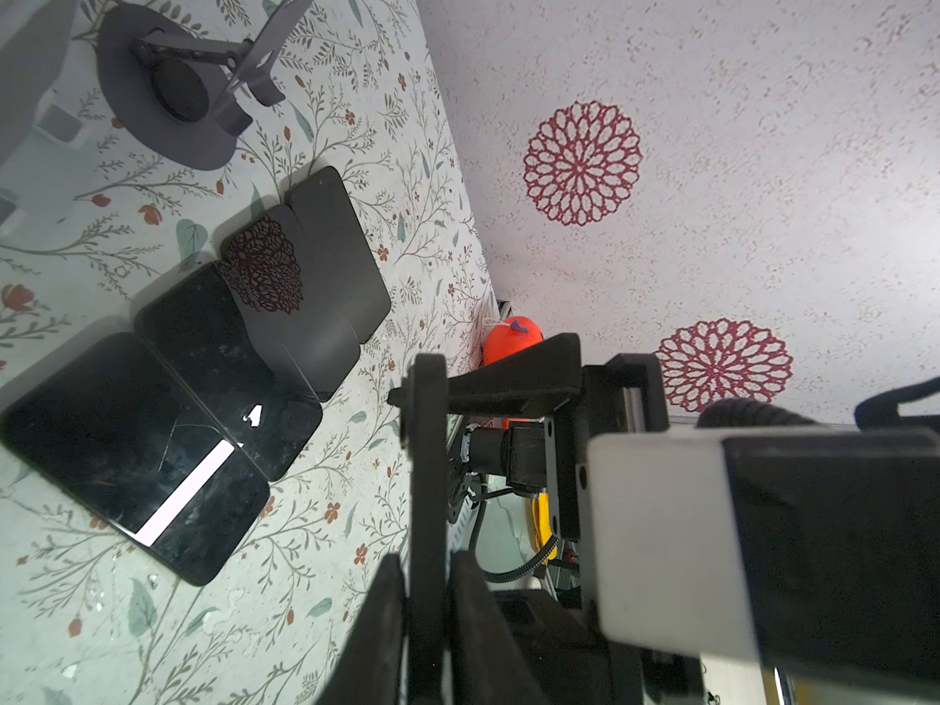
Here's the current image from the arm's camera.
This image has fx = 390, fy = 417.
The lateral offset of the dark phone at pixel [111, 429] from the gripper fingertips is 168 mm left.
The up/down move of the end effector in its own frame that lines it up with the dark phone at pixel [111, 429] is 42 mm down.
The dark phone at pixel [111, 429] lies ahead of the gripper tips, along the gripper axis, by 110 mm.
